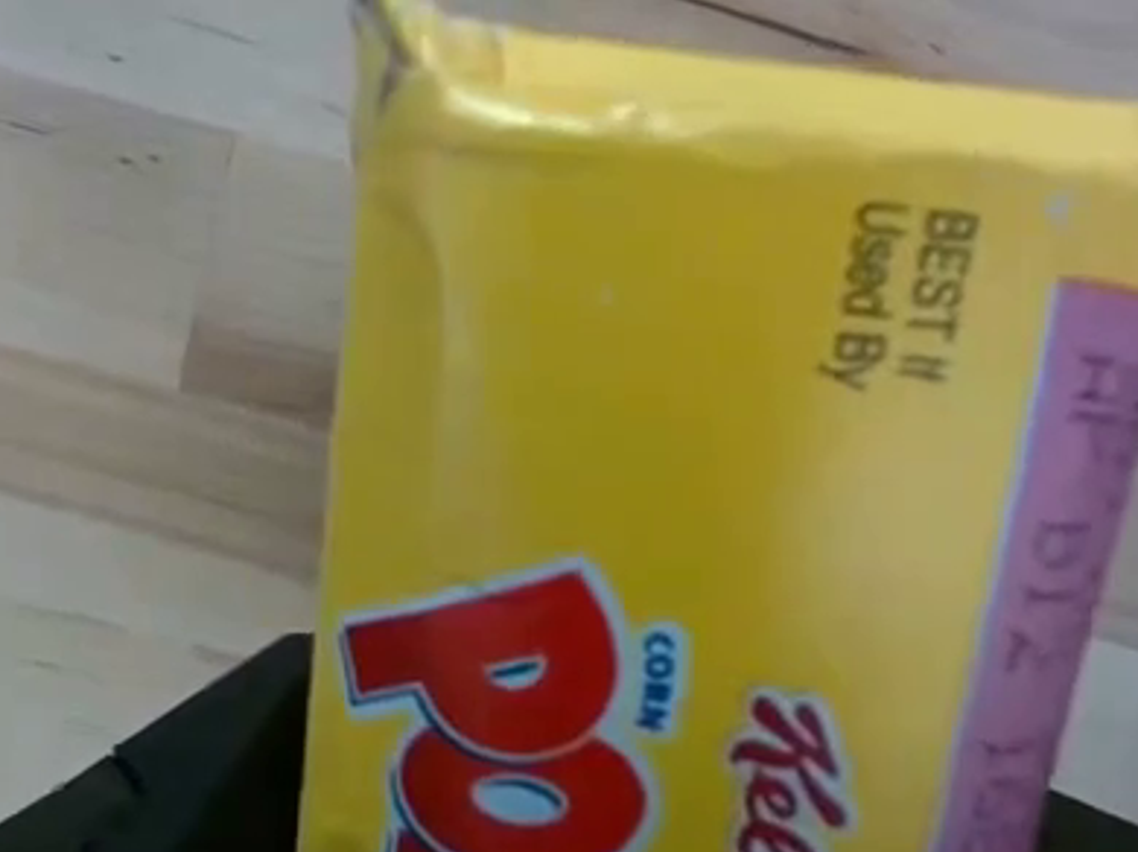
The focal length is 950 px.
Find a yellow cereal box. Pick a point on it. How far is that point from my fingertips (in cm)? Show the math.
Where the fingertips would meet: pixel (525, 676), depth ≈ 10.9 cm
Yellow cereal box: pixel (765, 316), depth ≈ 4.8 cm
Forward = object depth − fingertip depth = 4.8 − 10.9 = -6.1 cm
Right of the fingertips ≈ 0.6 cm
Down from the fingertips ≈ -2.9 cm
Straight-line distance = √(forward² + right² + down²) = √((-6.1)² + 0.6² + (-2.9)²) = 6.8 cm
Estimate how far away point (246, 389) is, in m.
0.17
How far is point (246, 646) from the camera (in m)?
0.18
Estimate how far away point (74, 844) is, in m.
0.06
